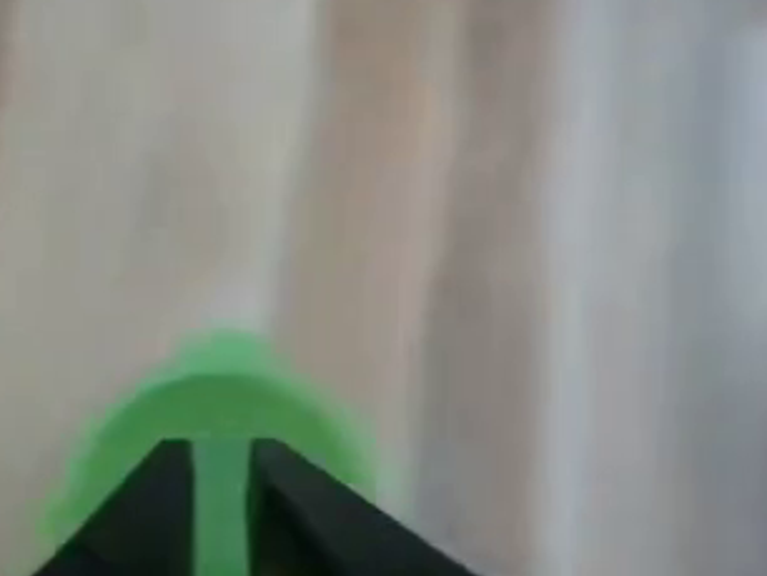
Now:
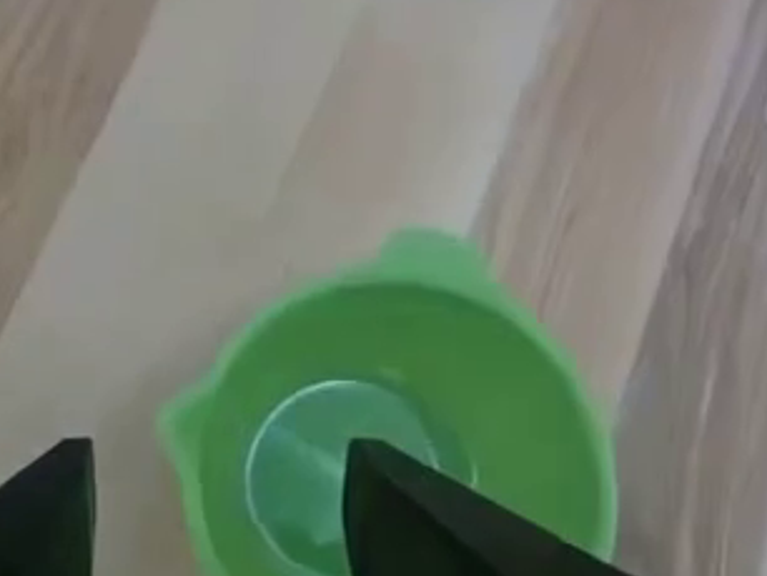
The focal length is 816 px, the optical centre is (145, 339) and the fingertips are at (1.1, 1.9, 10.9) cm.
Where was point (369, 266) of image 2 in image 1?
[183, 366]
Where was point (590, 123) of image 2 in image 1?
[345, 202]
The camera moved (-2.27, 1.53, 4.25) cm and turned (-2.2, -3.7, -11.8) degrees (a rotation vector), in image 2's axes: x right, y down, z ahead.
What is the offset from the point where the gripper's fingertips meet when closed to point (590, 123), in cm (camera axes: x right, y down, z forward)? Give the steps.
Match in image 1: (345, 202)
Lens distortion: small
With the camera's turn undone = (345, 202) rotated by (2.2, 3.7, 11.8) degrees = (431, 217)
Parallax in x = 431 − 590 = -159 px
Pixels from centre = 431 − 145 = 286 px
Depth = (focal length × move right − pixels from centre × move ahead) / parallax = (816 × (-2.27) − 286 × 4.25) / (-159) = (-1852.32 − 1215.5) / (-159) = -3067.82 / (-159) = 19.3 cm
Right of the camera = (x − centre x) × depth / focal length = (590 − 145) × 19.3 / 816 = 10.5 cm
Down from the camera = (y − centre y) × depth / focal length = (123 − 339) × 19.3 / 816 = -5.1 cm
Offset = (right, down, depth) − fingertips = (10.5, -5.1, 19.3) − (1.1, 1.9, 10.9) = (9.4, -7.0, 8.4) cm
Would closing now pinch that exact spot? no
